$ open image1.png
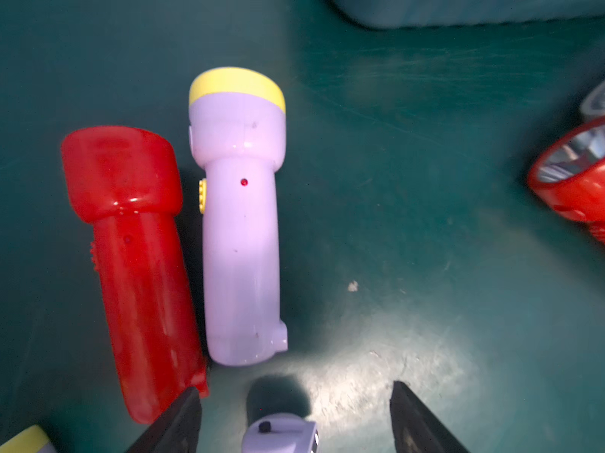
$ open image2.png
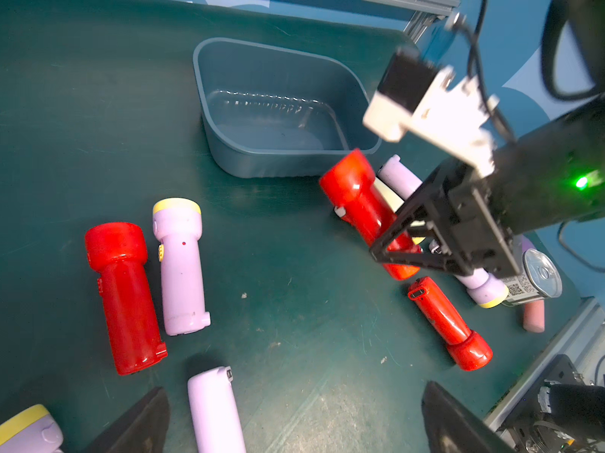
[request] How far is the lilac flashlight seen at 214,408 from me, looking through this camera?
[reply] About 19.7 cm.
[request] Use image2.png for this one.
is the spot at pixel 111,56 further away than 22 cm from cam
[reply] Yes.
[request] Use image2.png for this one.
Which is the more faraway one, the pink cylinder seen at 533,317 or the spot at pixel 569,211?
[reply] The pink cylinder seen at 533,317.
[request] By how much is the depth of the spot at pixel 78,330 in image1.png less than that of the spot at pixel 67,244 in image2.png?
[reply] 9.3 cm.
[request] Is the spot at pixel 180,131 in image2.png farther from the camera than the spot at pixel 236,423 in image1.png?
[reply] Yes.
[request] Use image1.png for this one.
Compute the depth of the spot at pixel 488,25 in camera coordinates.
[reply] About 16.8 cm.
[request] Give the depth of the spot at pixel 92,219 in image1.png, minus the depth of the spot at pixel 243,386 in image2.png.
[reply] -13.4 cm.
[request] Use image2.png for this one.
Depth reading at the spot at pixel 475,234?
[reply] About 15.5 cm.
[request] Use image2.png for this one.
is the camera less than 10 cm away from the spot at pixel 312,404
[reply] No.
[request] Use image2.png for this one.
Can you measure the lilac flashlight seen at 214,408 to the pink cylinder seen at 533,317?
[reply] About 47.6 cm.
